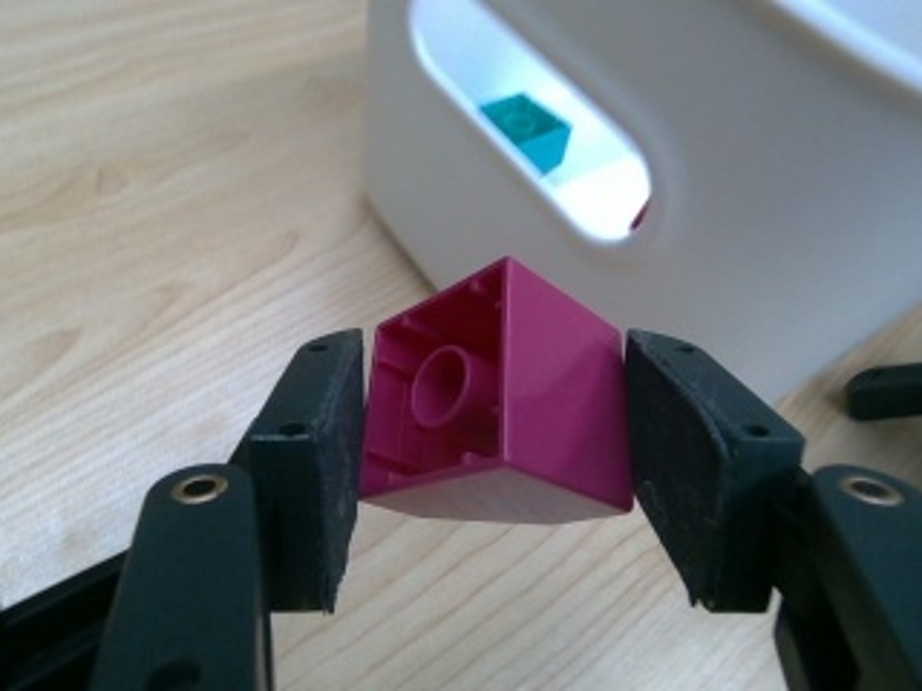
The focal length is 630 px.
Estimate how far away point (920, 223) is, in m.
0.096
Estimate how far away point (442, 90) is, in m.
0.164
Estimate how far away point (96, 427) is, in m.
0.188
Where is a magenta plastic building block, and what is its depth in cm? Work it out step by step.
Location: (465, 418)
Endpoints: (371, 385), (624, 396)
Size in the image = sqrt((624 - 371)^2 + (396 - 385)^2) = 253 px
Real size: about 3.8 cm
Distance from the camera = focal length * real size / size in the image = 630 * 3.8 / 253 = 9.5 cm
